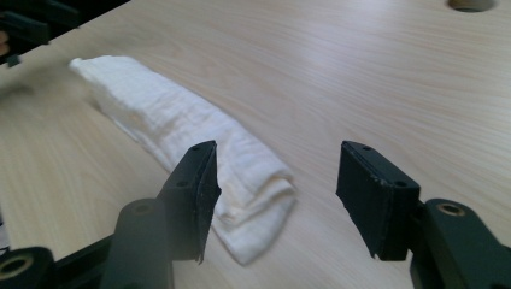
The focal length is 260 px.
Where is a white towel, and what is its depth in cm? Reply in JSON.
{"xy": [168, 117], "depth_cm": 25.5}
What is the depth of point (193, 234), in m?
0.074
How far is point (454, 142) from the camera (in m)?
0.196
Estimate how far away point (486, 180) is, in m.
0.175
